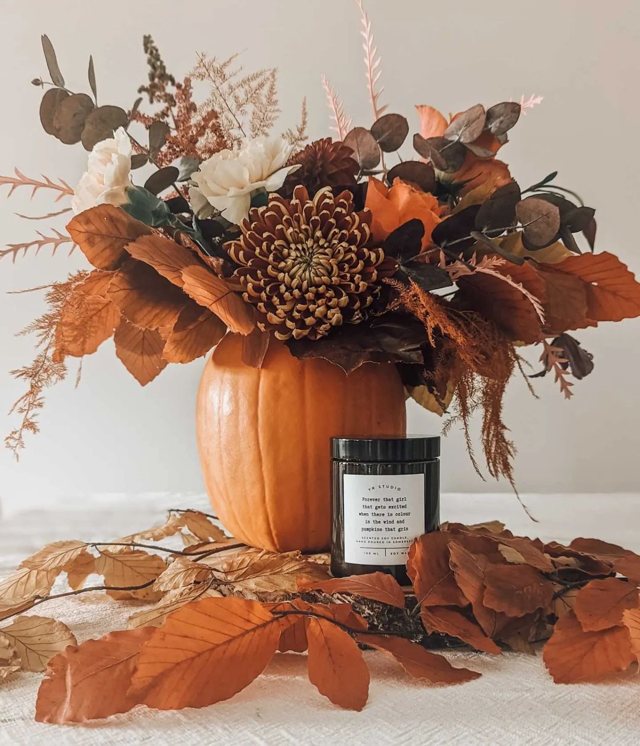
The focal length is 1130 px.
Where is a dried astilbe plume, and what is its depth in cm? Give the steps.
Pixel: (470, 371)
Endpoints: (412, 282), (513, 486)
Span in pixels = √((513 − 412)² + (486 − 282)²) = 228 px
Actual span ≈ 15.7 cm
Distance = focal length × actual span / span in pixels = 1130 × 15.7 / 228 = 77.8 cm
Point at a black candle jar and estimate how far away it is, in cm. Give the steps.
Pixel: (382, 501)
Endpoints: (360, 573), (403, 437)
Span in pixels = √((403 − 360)² + (573 − 437)²) = 143 px
Actual span ≈ 9.3 cm
Distance = focal length × actual span / span in pixels = 1130 × 9.3 / 143 = 73.5 cm
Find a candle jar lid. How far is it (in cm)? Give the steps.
Pixel: (386, 448)
Endpoints: (331, 450), (440, 447)
Span in pixels = √((440 − 331)² + (450 − 447)²) = 109 px
Actual span ≈ 7.0 cm
Distance = focal length × actual span / span in pixels = 1130 × 7.0 / 109 = 72.6 cm
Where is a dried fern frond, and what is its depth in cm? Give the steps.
Pixel: (42, 362)
Endpoints: (16, 458), (74, 272)
Span in pixels = √((74 − 16)² + (458 − 272)²) = 195 px
Actual span ≈ 14.3 cm
Distance = focal length × actual span / span in pixels = 1130 × 14.3 / 195 = 82.9 cm
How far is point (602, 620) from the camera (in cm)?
66.2
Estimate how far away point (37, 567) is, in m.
0.81
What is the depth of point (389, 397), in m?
0.84
